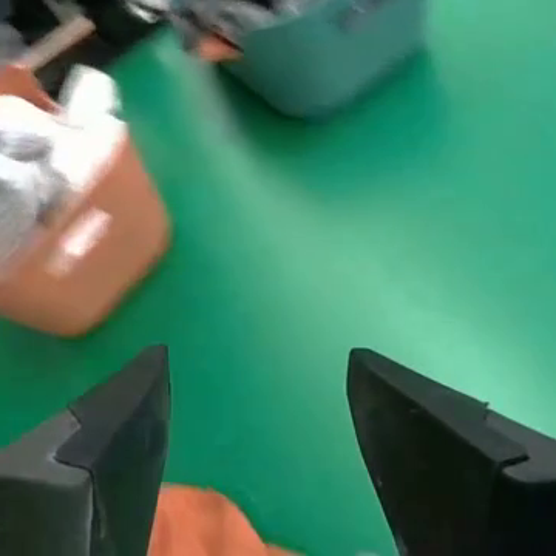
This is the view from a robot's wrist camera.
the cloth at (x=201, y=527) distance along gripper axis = 5.1 inches.
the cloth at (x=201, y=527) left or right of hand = Left.
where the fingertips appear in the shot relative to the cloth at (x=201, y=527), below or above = Above.
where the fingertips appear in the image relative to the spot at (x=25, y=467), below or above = Above.
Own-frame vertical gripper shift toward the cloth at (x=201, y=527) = Down.
